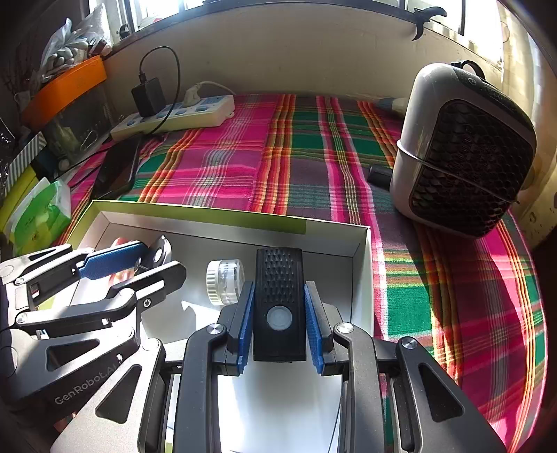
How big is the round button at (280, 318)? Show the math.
Actual size: about 1.3 cm
Edge pixels: (266, 318), (292, 318)
Apparent size = 292 - 266 = 26 px
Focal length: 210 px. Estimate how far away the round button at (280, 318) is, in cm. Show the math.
Distance = focal length * actual size / apparent size = 210 * 1.3 / 26 = 10.5 cm
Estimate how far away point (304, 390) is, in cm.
9.6
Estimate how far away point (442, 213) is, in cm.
12.9
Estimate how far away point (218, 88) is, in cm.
32.2
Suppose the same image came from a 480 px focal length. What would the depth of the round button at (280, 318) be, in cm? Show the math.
Distance = focal length * actual size / apparent size = 480 * 1.3 / 26 = 24.0 cm
